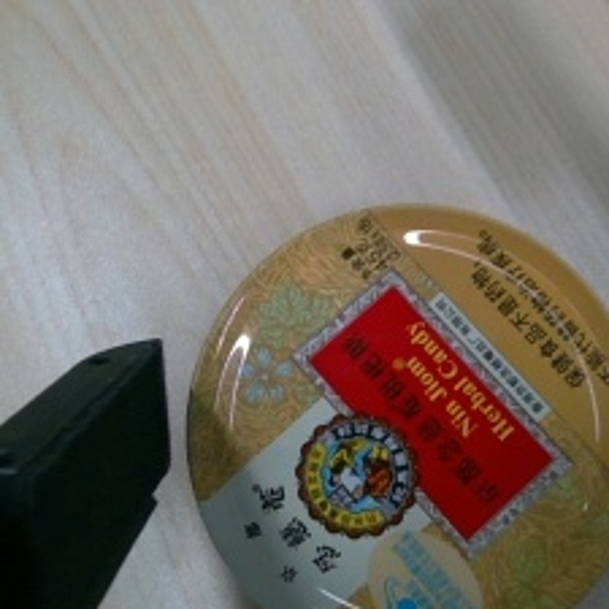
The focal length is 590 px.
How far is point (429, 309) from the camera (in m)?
0.092
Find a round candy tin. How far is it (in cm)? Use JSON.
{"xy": [418, 415], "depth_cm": 8.9}
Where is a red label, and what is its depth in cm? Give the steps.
Position in the image: (388, 364)
Edges: (349, 326), (510, 498)
Size in the image = √((510 - 349)² + (498 - 326)²) = 236 px
Physical size ≈ 3.5 cm
Depth = focal length · physical size / size in the image = 590 · 3.5 / 236 = 8.8 cm
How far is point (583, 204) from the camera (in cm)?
11.8
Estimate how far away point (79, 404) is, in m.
0.070
